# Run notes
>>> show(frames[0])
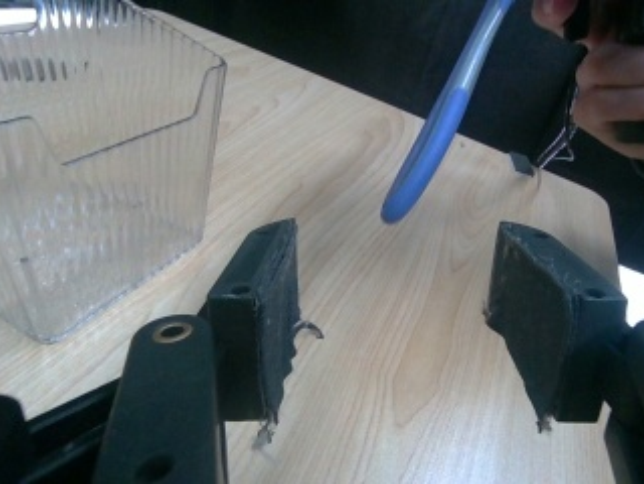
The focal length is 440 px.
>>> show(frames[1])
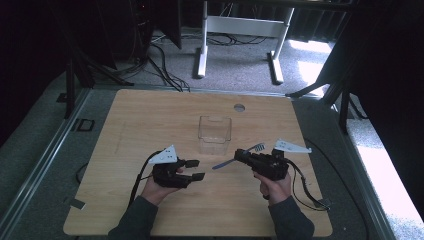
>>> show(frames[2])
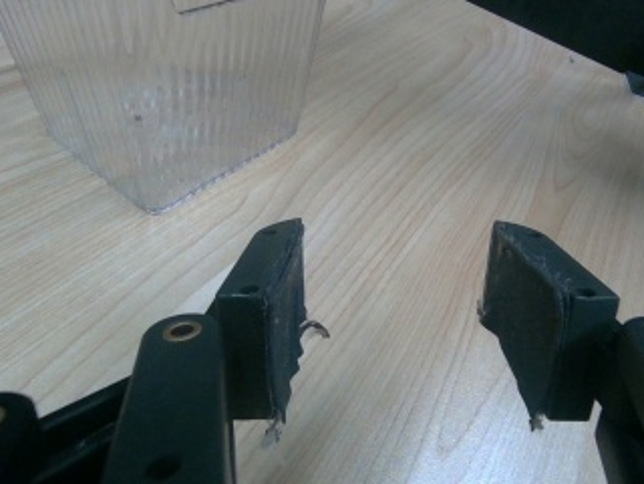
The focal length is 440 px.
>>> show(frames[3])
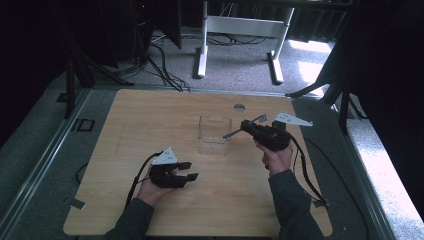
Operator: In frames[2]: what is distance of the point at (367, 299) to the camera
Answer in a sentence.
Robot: The range from the camera to the point at (367, 299) is 18.6 cm.
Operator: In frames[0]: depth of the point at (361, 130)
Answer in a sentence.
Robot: The distance between the camera and the point at (361, 130) comes out to 43.5 cm.
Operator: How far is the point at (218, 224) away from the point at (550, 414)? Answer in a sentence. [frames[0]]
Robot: The point at (550, 414) lies at a distance from the point at (218, 224) of about 23.1 cm.
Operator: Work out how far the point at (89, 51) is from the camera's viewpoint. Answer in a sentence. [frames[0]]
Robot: The distance from the camera to the point at (89, 51) is 23.5 cm.
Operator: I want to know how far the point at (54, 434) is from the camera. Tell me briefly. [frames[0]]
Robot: The point at (54, 434) sits 6.3 cm from the camera.
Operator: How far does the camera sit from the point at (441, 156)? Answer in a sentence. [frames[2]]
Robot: The distance between the lens and the point at (441, 156) is 26.2 cm.
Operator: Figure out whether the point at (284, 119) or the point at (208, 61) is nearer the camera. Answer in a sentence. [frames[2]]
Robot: Measured from the camera, the closer of the point at (208, 61) and the point at (284, 119) is the point at (208, 61).
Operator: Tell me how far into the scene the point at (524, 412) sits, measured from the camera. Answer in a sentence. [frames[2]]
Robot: Along the camera's viewing axis, the point at (524, 412) is 16.3 cm out.
